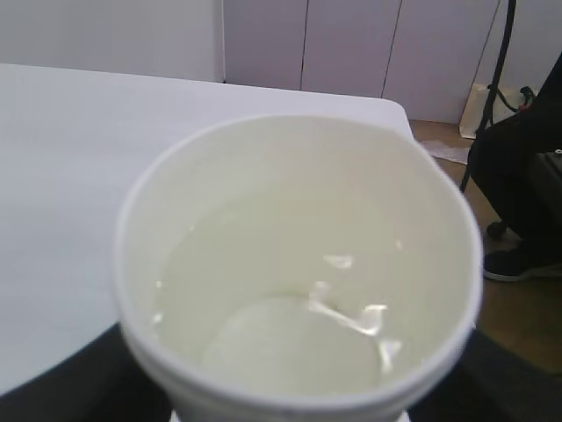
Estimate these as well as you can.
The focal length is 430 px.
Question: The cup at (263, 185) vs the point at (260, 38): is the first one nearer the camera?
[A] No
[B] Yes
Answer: [B]

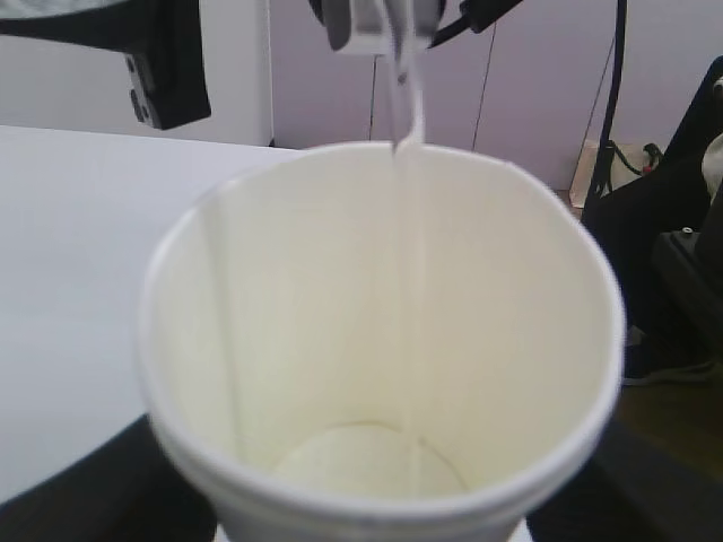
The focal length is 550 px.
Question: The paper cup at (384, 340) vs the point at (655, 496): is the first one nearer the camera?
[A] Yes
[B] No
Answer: [B]

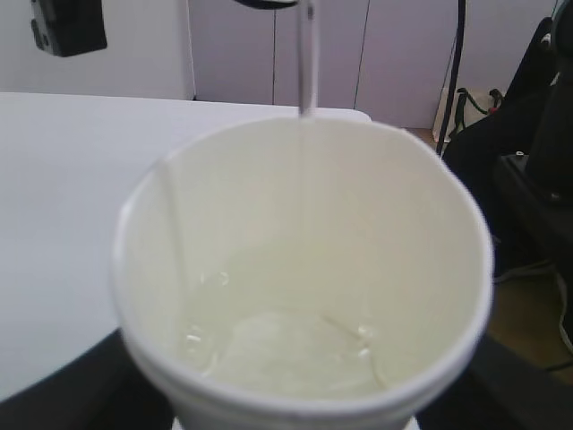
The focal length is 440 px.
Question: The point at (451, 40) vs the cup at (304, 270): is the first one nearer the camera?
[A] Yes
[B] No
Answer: [B]

